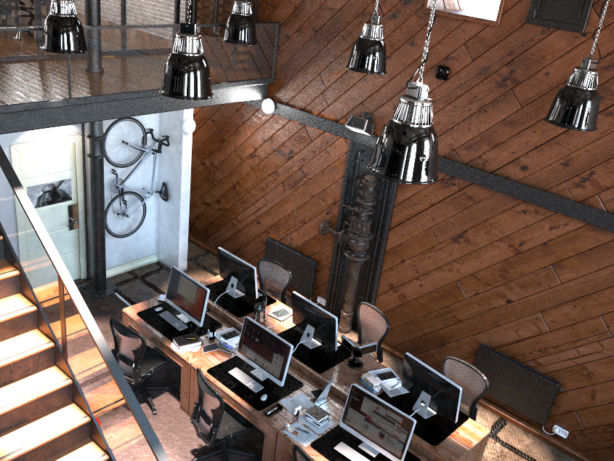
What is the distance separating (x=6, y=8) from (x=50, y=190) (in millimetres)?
2354

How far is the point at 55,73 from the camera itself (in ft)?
22.1

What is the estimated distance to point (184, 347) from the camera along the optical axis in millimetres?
7220

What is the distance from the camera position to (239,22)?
7878 mm

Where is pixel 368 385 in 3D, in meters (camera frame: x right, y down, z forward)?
(0.67, 1.68, 6.96)

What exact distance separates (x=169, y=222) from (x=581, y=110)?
255 inches

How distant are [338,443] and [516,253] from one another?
301 cm

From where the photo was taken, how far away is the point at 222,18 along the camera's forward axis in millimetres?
9119

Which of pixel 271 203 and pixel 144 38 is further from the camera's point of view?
pixel 271 203

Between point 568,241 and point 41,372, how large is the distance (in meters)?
5.39

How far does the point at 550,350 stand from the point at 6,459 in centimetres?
570

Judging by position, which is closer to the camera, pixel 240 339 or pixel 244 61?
pixel 240 339

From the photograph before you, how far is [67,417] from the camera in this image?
5.17 meters

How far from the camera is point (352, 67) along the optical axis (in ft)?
22.4

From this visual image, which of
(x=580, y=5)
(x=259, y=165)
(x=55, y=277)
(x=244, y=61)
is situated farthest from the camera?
(x=259, y=165)

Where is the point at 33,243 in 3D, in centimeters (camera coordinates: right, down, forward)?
(-220, 11, 515)

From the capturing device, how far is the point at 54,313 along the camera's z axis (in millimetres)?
5208

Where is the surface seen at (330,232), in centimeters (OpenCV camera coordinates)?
(33, 3, 906)

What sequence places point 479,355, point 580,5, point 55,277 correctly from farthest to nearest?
point 479,355, point 580,5, point 55,277

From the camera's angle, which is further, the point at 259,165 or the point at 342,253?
the point at 259,165

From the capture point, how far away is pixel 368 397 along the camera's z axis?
19.7 feet

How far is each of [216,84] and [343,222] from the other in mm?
2508

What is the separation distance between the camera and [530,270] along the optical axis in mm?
7322
